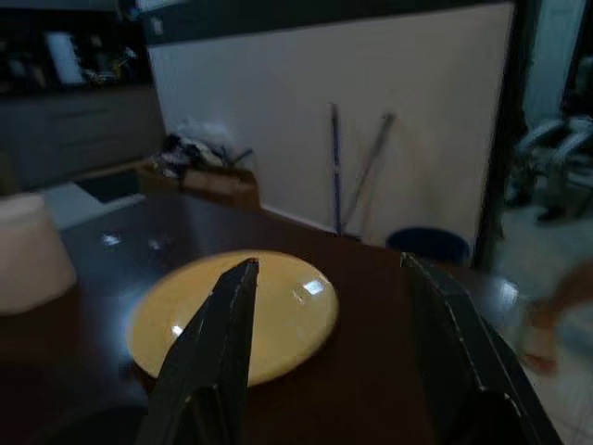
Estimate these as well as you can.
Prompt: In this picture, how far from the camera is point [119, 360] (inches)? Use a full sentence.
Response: Looking through the camera, point [119, 360] is about 14.8 inches away.

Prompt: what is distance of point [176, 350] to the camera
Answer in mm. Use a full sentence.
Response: The estimated depth of point [176, 350] from the camera is 76 millimetres.

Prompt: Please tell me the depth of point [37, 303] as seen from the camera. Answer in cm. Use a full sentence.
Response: From the viewpoint of this photo, point [37, 303] is 47.0 centimetres away.

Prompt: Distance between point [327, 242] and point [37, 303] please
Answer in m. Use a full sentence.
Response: Taking depth into account, point [327, 242] and point [37, 303] are 0.388 metres apart.

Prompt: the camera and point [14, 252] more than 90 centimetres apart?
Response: No.

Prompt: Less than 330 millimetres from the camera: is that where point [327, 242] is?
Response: No.

